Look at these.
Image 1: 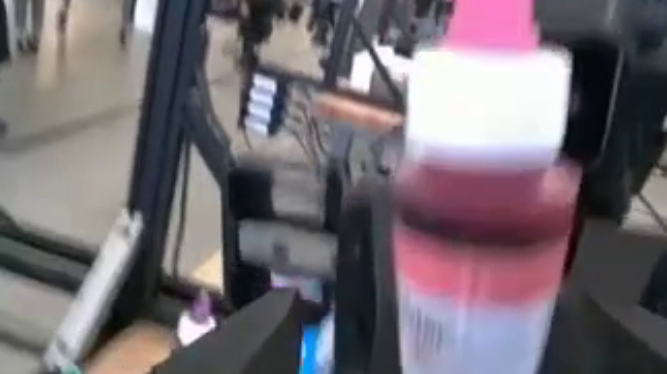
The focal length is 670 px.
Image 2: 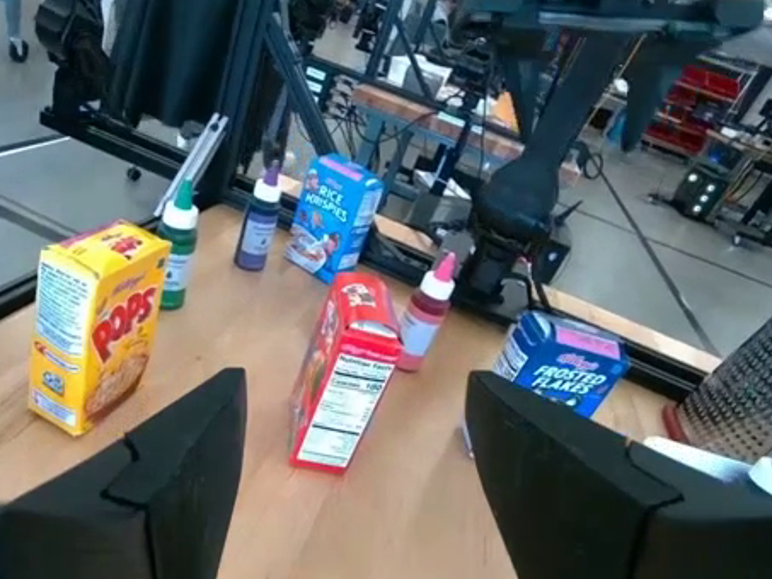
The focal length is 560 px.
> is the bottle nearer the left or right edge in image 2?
left
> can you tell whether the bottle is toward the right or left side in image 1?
right
